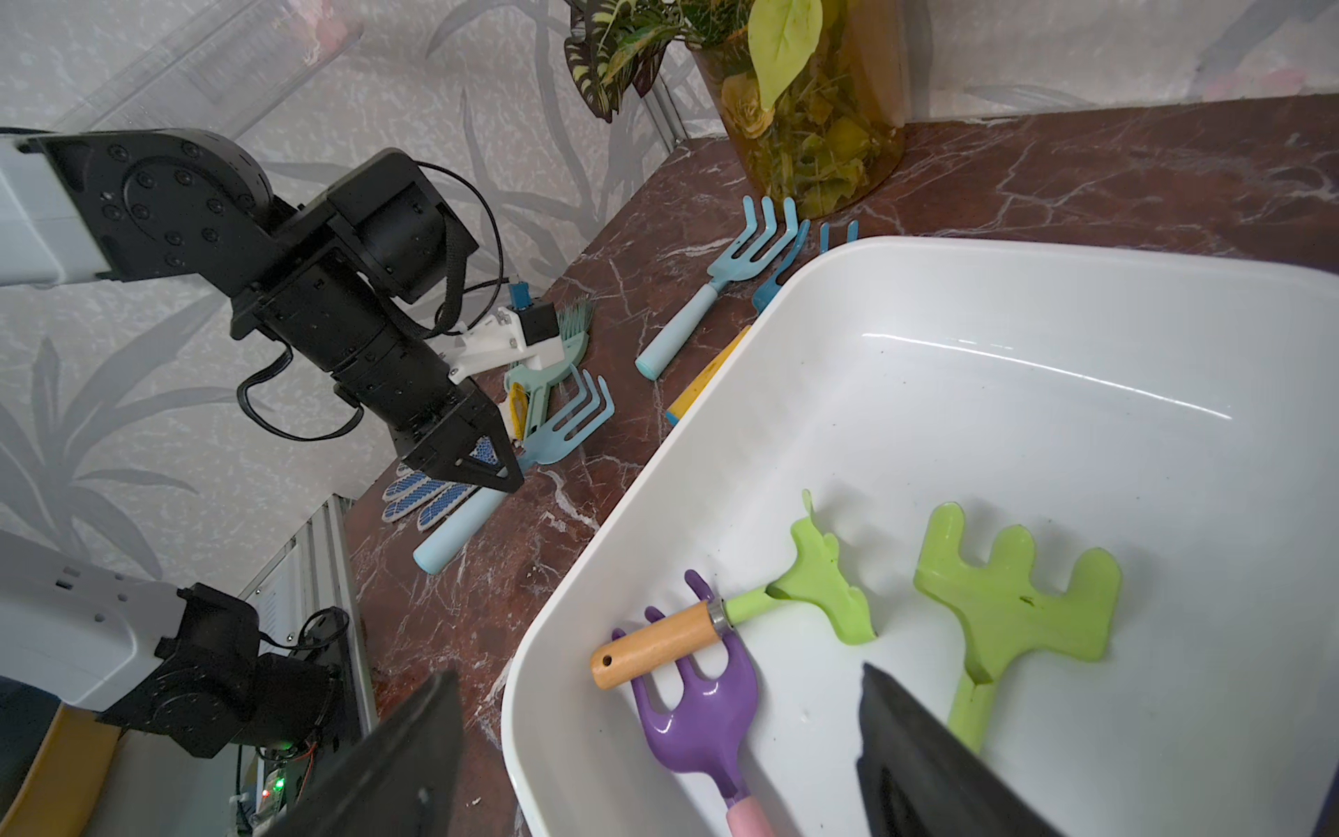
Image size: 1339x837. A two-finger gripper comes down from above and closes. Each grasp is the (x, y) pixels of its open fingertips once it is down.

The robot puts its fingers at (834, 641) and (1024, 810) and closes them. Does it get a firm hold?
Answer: No

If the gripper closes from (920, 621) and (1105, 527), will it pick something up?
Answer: No

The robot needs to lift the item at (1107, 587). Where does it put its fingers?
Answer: [[914, 527], [1137, 642]]

